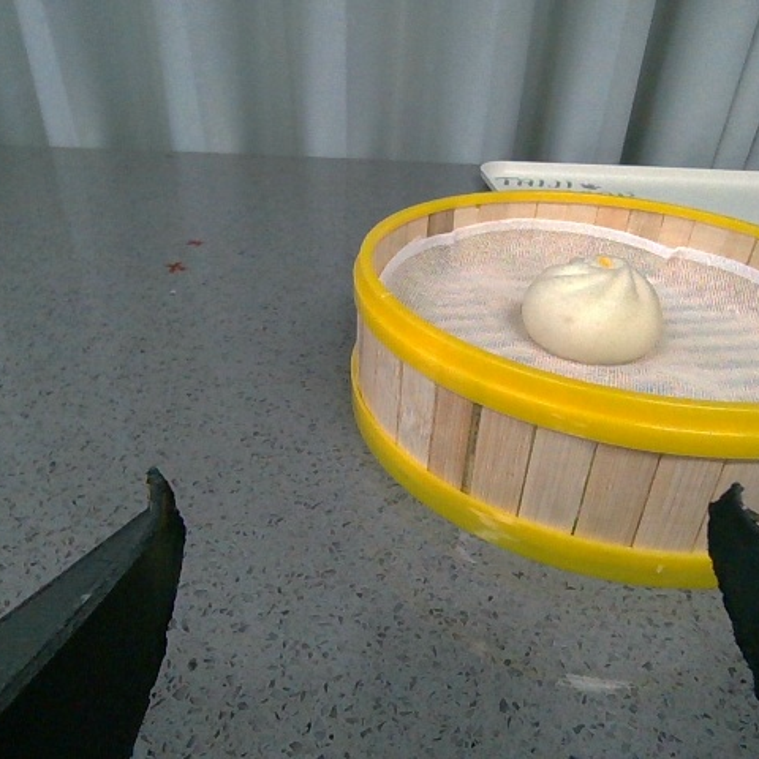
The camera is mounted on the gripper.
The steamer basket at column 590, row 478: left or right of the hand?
Right.

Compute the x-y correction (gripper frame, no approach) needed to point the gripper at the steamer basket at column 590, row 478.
Right by 5.2 centimeters / down by 4.6 centimeters.

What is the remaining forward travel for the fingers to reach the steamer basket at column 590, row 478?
6.9 centimeters.

